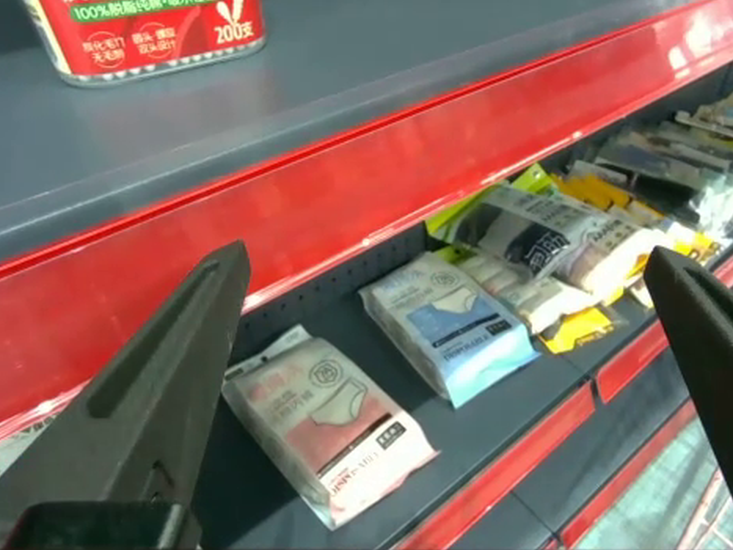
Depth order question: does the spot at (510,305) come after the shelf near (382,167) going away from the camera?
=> yes
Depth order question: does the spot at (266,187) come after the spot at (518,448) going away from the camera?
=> no
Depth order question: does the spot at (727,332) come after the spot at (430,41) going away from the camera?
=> no
